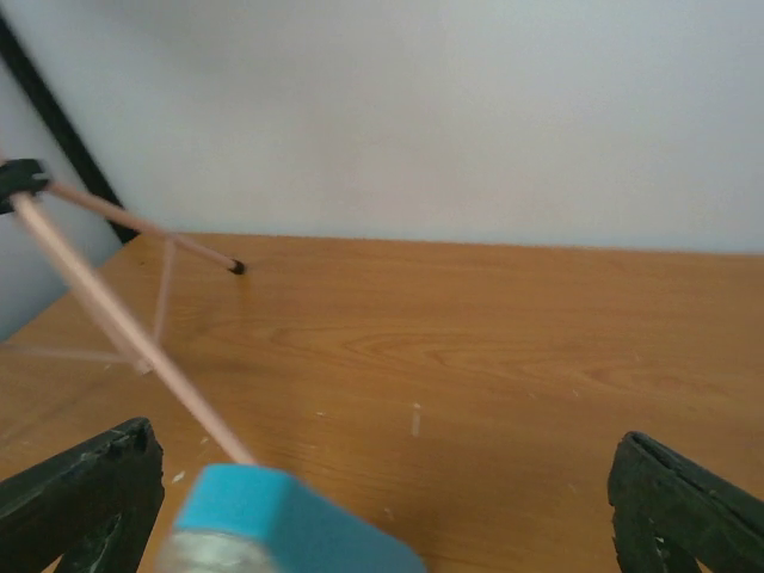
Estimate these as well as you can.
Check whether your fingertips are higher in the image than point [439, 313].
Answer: No
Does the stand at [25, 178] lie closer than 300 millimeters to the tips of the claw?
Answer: No
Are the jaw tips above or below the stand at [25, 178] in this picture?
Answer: Below
